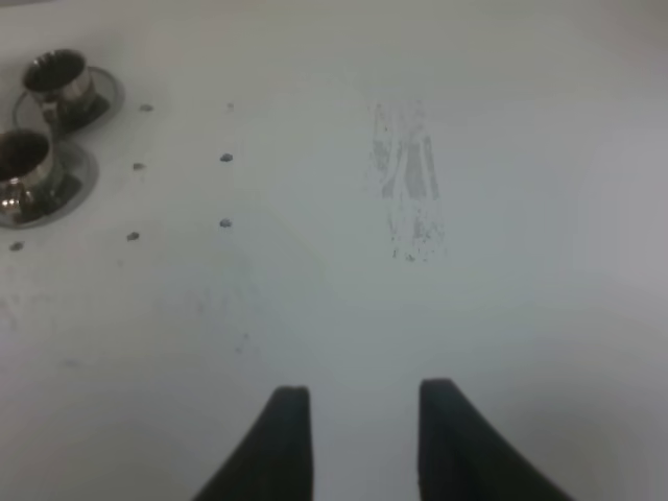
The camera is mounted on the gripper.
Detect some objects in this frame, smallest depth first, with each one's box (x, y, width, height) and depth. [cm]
1. shiny metal cup: [0, 129, 63, 96]; 48.3 cm
2. metal saucer: [0, 142, 98, 88]; 53.0 cm
3. shiny metal cup: [23, 49, 73, 81]; 55.5 cm
4. metal saucer: [11, 67, 113, 71]; 56.5 cm

